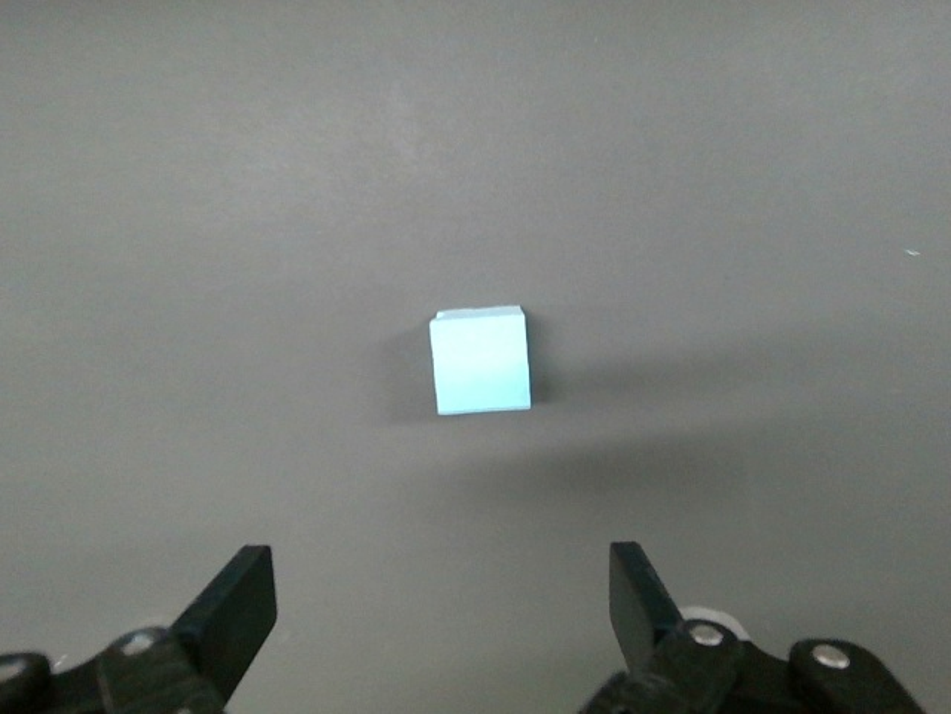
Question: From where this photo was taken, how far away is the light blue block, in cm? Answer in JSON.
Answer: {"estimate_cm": 35.7}

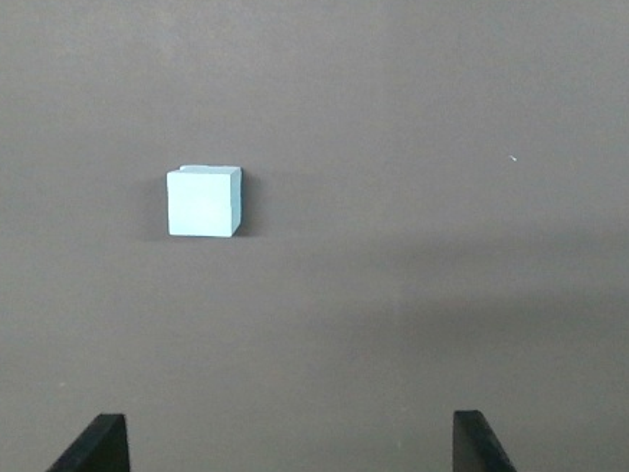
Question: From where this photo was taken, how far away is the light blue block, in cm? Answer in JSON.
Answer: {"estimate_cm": 51.6}

